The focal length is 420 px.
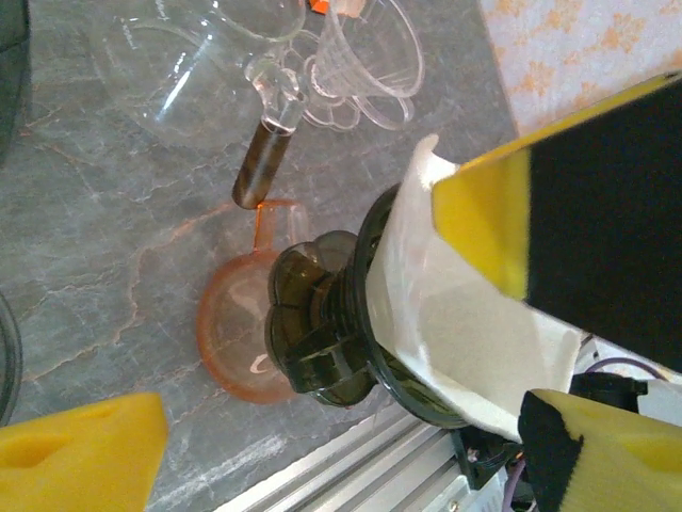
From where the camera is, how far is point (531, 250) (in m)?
0.090

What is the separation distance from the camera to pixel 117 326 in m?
0.244

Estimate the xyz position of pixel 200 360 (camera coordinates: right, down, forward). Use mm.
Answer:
(-88, 67, 271)

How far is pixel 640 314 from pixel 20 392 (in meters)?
0.259

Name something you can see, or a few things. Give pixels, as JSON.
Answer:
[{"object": "dripper", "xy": [321, 321]}]

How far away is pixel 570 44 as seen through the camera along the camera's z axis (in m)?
0.645

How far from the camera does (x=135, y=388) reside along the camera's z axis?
24.3 cm

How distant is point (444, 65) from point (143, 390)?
53.4cm

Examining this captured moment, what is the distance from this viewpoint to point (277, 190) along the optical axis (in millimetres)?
340

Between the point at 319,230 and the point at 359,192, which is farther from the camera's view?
the point at 359,192

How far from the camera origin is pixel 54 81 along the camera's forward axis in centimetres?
25.0

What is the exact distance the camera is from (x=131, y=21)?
11.37 inches

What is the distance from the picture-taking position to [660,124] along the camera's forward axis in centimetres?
7.0

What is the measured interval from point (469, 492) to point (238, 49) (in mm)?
431

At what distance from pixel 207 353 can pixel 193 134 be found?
155 millimetres

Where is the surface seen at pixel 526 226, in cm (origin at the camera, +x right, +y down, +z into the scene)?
(4.1, -0.6, 8.9)

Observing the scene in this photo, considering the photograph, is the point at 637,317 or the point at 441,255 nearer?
the point at 637,317

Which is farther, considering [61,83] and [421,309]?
[61,83]
